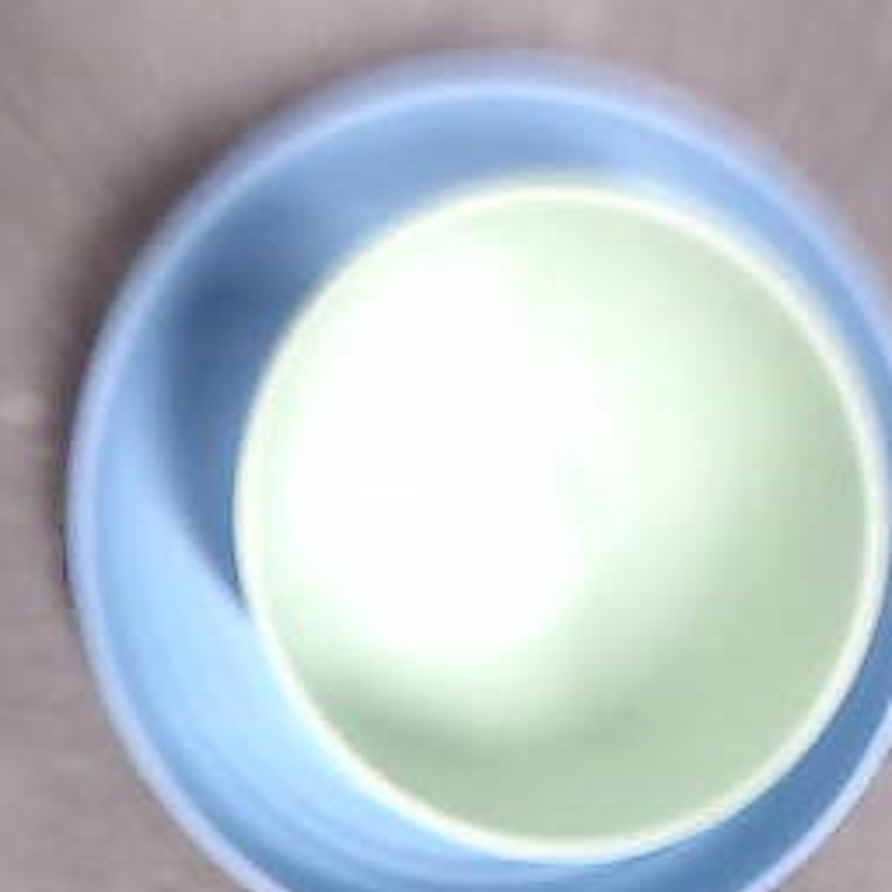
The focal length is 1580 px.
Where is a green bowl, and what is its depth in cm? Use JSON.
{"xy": [564, 473], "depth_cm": 37.4}
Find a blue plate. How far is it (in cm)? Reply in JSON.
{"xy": [355, 159], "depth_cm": 36.0}
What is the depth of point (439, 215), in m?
0.319
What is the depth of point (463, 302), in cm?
35.5
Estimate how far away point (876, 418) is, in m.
0.378
